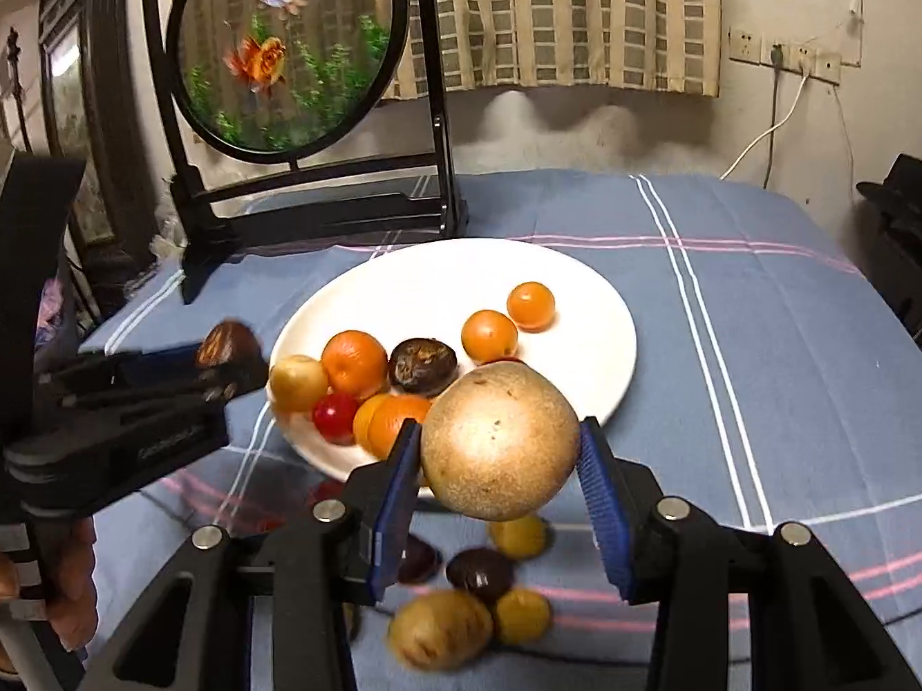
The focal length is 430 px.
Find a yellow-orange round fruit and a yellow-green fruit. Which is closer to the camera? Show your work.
Yellow-orange round fruit: pixel (490, 336), depth ≈ 27.4 cm
Yellow-green fruit: pixel (524, 617), depth ≈ 14.8 cm
Compare the depths: 14.8 < 27.4
Closer to the camera: yellow-green fruit
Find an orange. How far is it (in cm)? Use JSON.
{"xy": [355, 361], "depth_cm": 25.1}
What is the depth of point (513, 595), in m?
0.158
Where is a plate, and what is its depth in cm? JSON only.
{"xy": [421, 289], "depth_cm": 36.5}
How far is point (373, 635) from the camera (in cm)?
15.7
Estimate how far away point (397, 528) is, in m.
0.079
